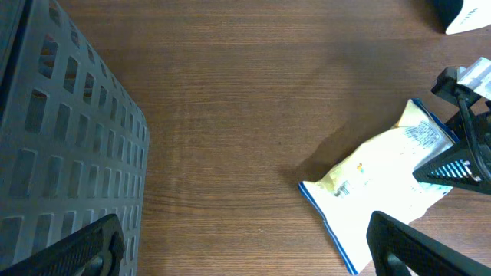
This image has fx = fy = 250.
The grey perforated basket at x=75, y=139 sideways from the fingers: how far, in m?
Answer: 0.127 left
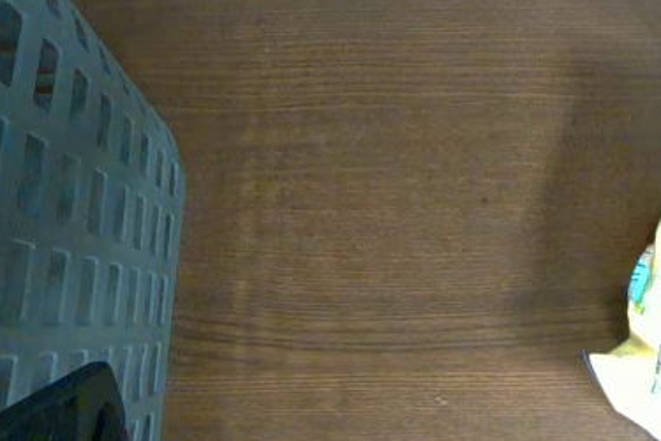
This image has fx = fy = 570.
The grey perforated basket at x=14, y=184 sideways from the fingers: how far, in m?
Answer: 0.127 left
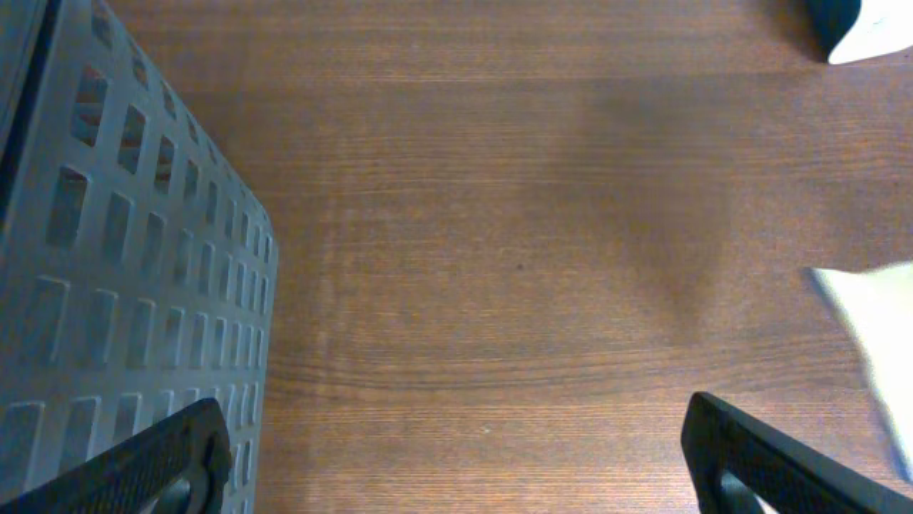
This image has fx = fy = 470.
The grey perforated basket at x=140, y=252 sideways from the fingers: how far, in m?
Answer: 0.127 left
